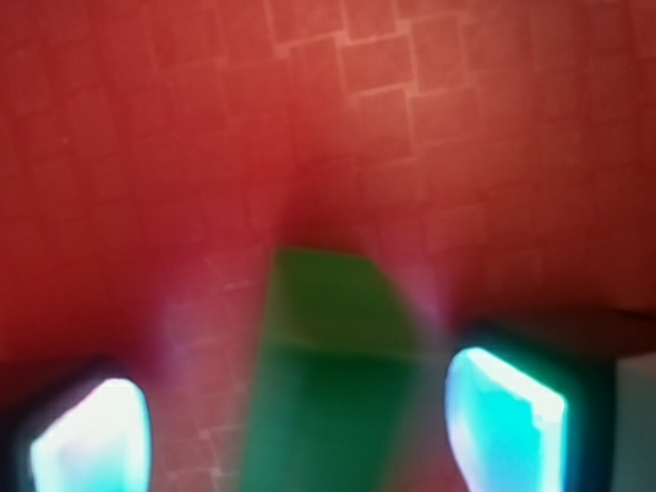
Estimate depth: point (14, 114). Answer in a sentence.
The distance from the camera to point (14, 114) comes out to 6.9 cm.
does point (162, 322) exceed 3.8 cm in distance from the camera
yep
What's the range from the camera to point (373, 227)? Answer in a sentence.
Measured from the camera, point (373, 227) is 7.6 cm away.
Is point (431, 1) in excess of 4.6 cm from the lens?
yep
Determine the distance from point (162, 322) to point (14, 114). Answer in a sentence.
Point (14, 114) lies at a distance from point (162, 322) of about 4.9 cm.
